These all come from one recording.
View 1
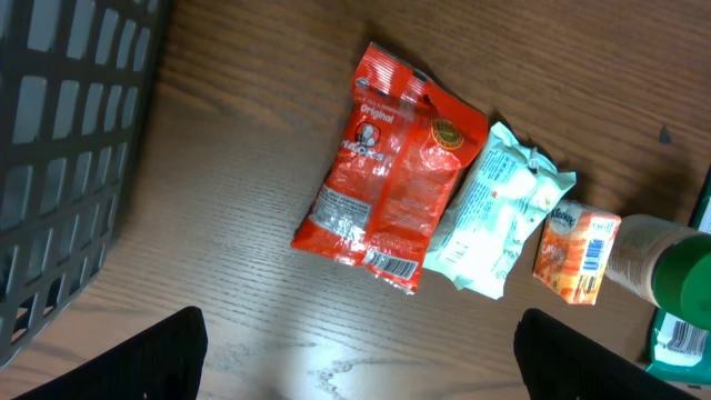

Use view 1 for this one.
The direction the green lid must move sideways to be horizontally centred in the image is left.
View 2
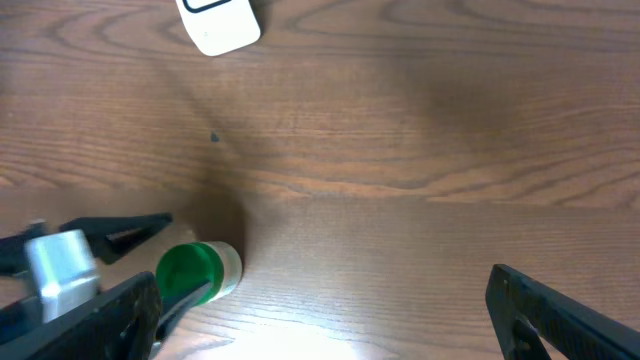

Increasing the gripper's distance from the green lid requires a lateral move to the right.
